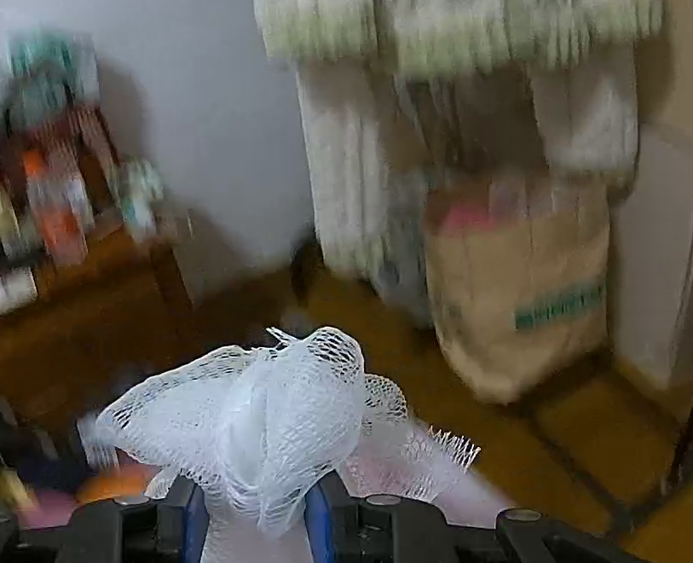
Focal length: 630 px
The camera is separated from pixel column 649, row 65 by 0.924m.
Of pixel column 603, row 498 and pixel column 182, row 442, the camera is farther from pixel column 603, row 498.
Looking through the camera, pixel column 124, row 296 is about 0.997m away.
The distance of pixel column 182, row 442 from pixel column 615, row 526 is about 1.068m.
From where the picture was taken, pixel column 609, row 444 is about 1.133m away.
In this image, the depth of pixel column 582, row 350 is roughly 1.098m.
